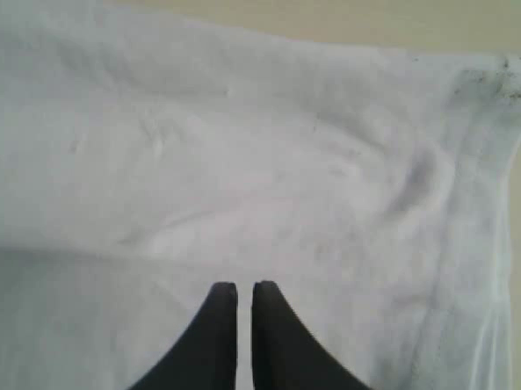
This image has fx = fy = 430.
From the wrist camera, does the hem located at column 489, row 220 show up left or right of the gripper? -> Right
